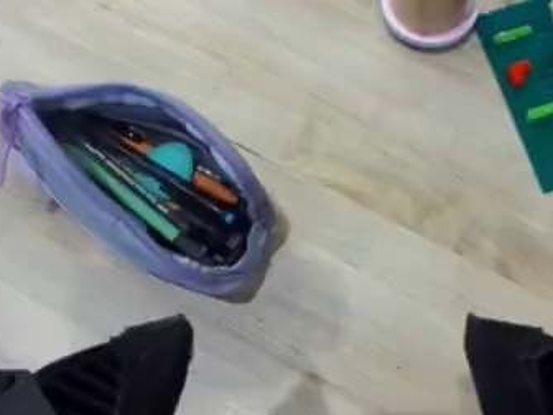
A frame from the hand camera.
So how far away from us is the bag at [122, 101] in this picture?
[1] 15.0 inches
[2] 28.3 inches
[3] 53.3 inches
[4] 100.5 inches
[1] 15.0 inches
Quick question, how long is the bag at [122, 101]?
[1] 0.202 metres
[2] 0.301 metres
[1] 0.202 metres
